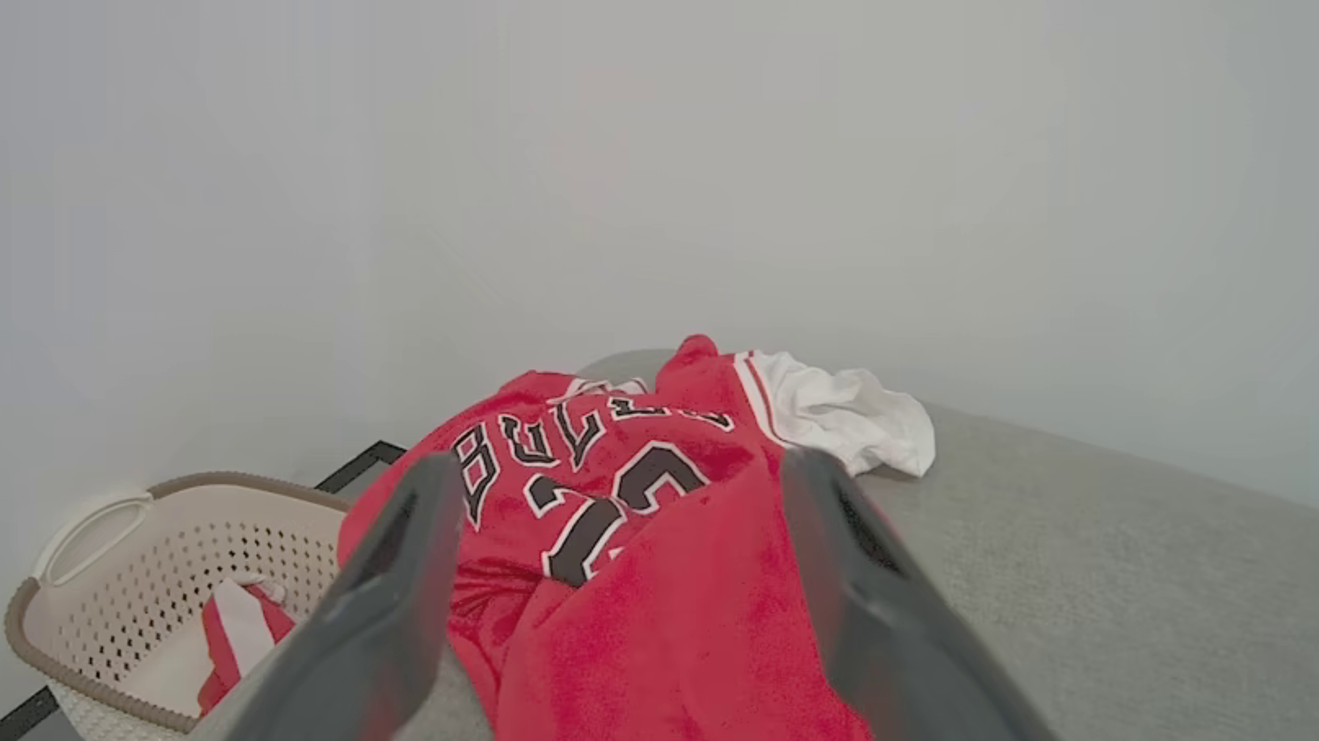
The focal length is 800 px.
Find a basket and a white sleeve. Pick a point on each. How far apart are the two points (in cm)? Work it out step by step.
Basket: at (102, 615), depth ≈ 69.4 cm
White sleeve: at (829, 411), depth ≈ 45.4 cm
Difference across the image ≈ 61.0 cm
Depth difference = 69.4 - 45.4 = 24.0 cm
Distance = sqrt(difference across the image^2 + depth difference^2) = sqrt(61.0^2 + 24.0^2) = 65.6 cm
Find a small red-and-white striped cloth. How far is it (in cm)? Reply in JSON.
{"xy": [247, 624], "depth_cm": 75.5}
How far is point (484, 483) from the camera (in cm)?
36.4
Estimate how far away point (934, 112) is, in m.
0.59
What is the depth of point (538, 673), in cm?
27.0
